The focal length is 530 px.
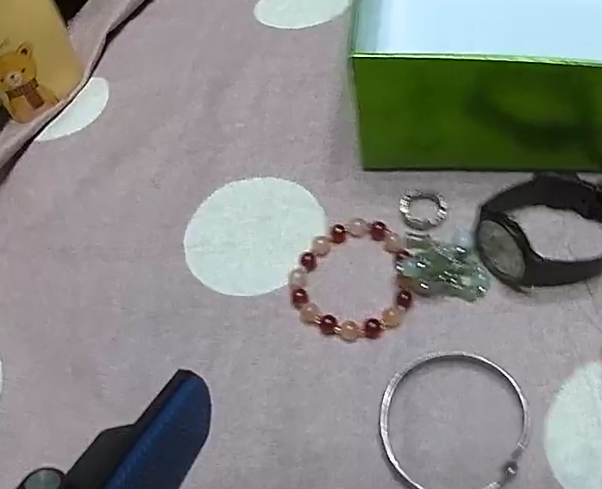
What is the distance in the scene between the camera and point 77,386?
23.2 centimetres

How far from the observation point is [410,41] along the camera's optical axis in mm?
322

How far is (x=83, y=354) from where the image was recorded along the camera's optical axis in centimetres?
24.0

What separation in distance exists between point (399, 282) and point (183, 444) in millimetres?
146

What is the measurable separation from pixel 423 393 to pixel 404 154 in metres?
0.118

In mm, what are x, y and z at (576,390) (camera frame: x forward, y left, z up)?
(190, -110, -62)

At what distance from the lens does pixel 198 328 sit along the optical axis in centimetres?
23.8

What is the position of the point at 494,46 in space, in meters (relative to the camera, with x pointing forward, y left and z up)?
(0.309, -0.121, 0.129)

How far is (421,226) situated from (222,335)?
0.345 feet

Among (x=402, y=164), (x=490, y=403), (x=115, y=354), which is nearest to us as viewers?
(x=490, y=403)

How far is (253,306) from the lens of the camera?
0.786 feet

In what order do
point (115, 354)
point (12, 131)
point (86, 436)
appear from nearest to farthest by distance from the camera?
point (86, 436)
point (115, 354)
point (12, 131)

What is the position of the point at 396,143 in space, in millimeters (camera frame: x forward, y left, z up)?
(251, -45, 49)

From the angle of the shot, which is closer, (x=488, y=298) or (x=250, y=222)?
(x=488, y=298)

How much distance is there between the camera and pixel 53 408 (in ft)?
0.745

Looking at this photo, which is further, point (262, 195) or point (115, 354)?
point (262, 195)

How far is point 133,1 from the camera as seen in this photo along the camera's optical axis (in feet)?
1.293

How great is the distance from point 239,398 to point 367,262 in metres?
0.084

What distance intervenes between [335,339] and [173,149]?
0.154 m

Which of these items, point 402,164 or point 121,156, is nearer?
point 402,164

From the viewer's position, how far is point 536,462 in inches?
7.01

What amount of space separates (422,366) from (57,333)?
18.0 centimetres

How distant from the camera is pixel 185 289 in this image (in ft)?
0.823
